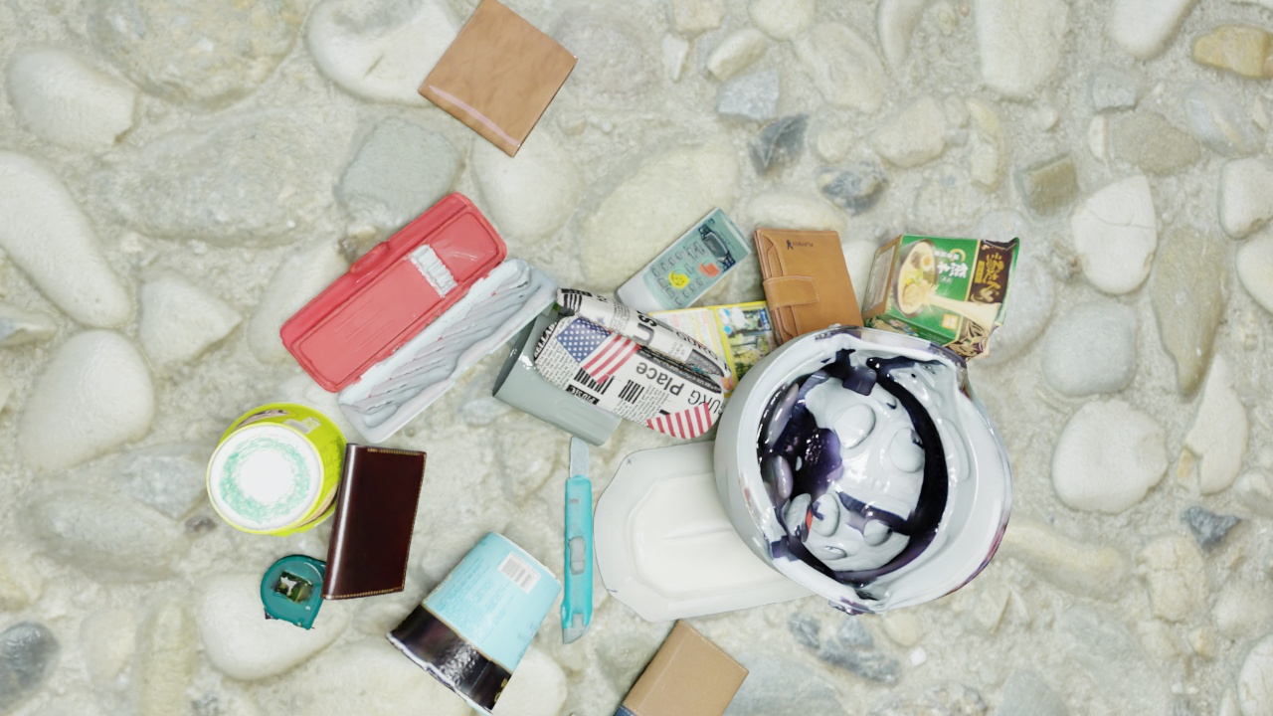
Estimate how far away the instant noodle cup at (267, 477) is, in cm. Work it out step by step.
Opposite edges: (206, 469), (341, 468)
Actual size ≈ 10.5 cm
Size in pixels = √((341 - 206)² + (469 - 468)²) = 135 px
Focal length ≈ 910 px
Depth = focal length × actual size / size in pixels = 910 × 10.5 / 135 = 70.8 cm
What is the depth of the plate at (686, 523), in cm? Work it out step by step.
Opposite edges: (606, 589), (810, 590)
Actual size ≈ 18.9 cm
Size in pixels = √((810 - 606)² + (590 - 589)²) = 204 px
Depth = focal length × actual size / size in pixels = 910 × 18.9 / 204 = 84.3 cm
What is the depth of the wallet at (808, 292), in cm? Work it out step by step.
Opposite edges: (758, 228), (784, 343)
Actual size ≈ 11.0 cm
Size in pixels = √((784 - 758)² + (343 - 228)²) = 118 px
Depth = focal length × actual size / size in pixels = 910 × 11.0 / 118 = 84.8 cm
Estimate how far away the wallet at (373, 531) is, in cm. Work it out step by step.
Opposite edges: (386, 448), (361, 597)
Actual size ≈ 12.4 cm
Size in pixels = √((386 - 361)² + (597 - 448)²) = 151 px
Depth = focal length × actual size / size in pixels = 910 × 12.4 / 151 = 74.7 cm
